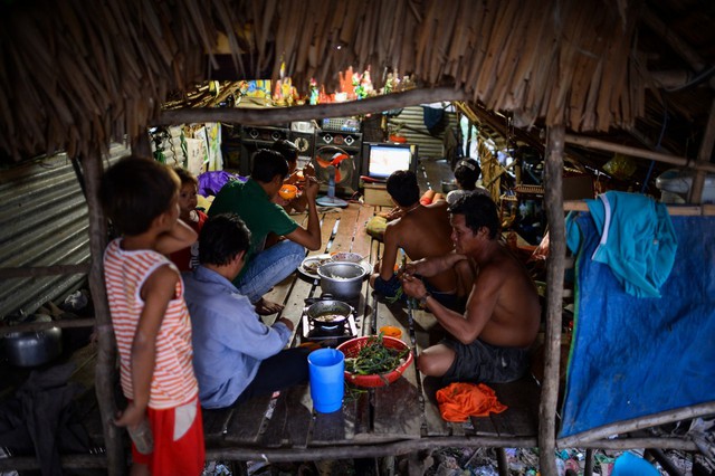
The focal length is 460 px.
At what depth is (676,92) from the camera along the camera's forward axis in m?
3.01

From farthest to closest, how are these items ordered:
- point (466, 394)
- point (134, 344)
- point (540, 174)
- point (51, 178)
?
point (540, 174)
point (51, 178)
point (466, 394)
point (134, 344)

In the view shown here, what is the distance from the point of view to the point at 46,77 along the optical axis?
2340mm

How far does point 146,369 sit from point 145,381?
0.07 meters

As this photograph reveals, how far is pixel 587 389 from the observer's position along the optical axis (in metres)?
3.07

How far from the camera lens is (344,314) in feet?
13.8

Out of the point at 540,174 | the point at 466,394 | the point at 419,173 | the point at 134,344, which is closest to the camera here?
the point at 134,344

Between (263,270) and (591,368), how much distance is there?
3.02 m

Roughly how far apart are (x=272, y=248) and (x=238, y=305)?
6.17 feet

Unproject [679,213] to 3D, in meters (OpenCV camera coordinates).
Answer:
(2.04, -0.15, 2.89)

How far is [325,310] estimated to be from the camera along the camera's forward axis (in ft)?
14.0

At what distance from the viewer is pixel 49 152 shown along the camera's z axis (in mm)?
2488

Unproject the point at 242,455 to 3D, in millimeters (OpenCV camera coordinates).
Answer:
(-760, 1442, 3031)

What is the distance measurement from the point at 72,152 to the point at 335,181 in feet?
21.1

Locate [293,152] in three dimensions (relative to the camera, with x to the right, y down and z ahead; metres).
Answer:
(-0.74, -0.99, 5.29)

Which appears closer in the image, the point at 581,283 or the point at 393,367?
the point at 581,283

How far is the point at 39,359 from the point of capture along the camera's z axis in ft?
12.1

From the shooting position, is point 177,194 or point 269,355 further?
point 269,355

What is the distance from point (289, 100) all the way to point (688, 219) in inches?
297

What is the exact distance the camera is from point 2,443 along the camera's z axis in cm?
293

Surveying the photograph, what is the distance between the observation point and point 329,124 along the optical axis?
9312 millimetres

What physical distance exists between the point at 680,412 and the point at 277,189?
375 centimetres

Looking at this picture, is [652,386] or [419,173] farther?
[419,173]
